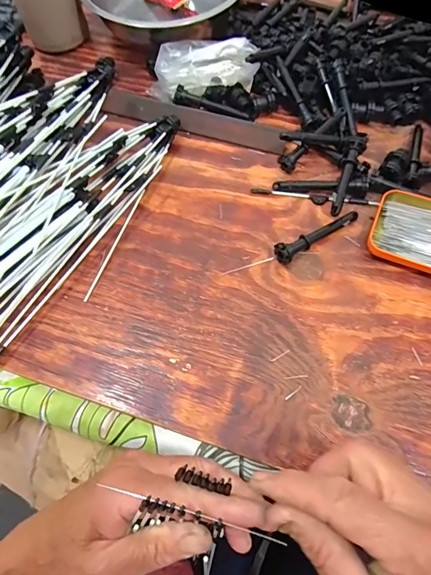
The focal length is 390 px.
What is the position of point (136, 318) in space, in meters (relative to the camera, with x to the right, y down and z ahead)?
(-0.073, 0.029, 0.362)

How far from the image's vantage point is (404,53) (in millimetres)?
494

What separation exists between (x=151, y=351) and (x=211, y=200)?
0.570ft

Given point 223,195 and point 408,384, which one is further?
point 223,195

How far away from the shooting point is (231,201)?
0.41m

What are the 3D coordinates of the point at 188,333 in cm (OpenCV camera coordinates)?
(-2.4, 4.1, 35.1)

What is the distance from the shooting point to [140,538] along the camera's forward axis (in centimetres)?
22.2

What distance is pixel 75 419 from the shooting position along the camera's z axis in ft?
1.13

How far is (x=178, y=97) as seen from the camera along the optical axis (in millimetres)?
462

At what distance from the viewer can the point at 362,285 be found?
14.37 inches

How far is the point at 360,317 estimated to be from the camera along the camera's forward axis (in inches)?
13.84

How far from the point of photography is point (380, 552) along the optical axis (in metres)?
0.17

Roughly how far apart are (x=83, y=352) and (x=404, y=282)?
301 mm

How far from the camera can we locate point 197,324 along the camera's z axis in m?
0.35

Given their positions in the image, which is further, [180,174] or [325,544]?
[180,174]

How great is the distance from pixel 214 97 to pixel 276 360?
31.6cm

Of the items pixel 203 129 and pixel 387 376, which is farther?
pixel 203 129

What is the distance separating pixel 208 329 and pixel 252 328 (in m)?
0.04

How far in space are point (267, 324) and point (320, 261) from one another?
0.279 ft

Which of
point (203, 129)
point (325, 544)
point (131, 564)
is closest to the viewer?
point (325, 544)

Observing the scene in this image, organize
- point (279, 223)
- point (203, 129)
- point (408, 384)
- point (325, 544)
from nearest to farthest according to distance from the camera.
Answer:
point (325, 544) < point (408, 384) < point (279, 223) < point (203, 129)

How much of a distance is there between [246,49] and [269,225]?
23.6 cm

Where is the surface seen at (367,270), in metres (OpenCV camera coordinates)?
(0.145, -0.016, 0.373)
